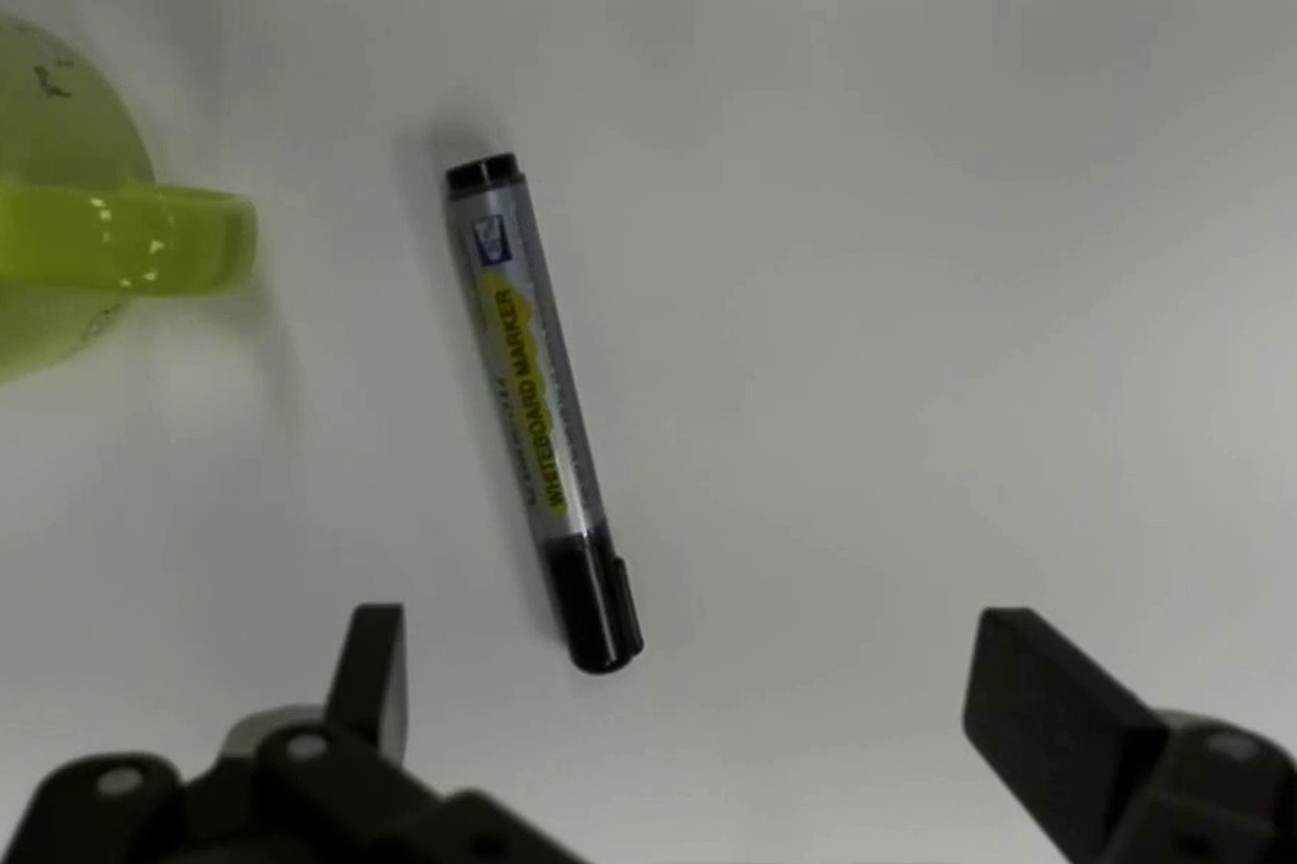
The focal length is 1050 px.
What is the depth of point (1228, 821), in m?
0.096
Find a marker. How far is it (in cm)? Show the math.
Position in the image: (488, 190)
Endpoints: (477, 162), (607, 671)
Apparent span = √((607 - 477)² + (671 - 162)²) = 525 px
True span ≈ 12.6 cm
Depth = focal length × true span / apparent span = 1050 × 12.6 / 525 = 25.2 cm
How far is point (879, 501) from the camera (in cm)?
26.6
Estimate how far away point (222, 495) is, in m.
0.276
